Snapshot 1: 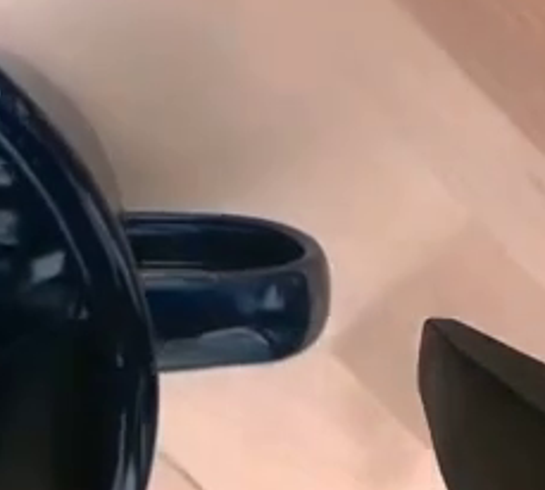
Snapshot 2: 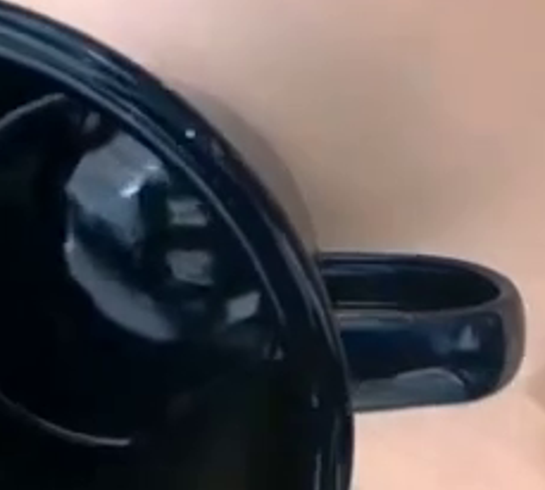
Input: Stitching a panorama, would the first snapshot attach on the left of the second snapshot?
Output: no
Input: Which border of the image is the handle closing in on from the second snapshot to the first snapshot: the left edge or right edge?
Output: left edge
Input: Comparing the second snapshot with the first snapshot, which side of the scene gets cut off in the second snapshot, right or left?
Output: right
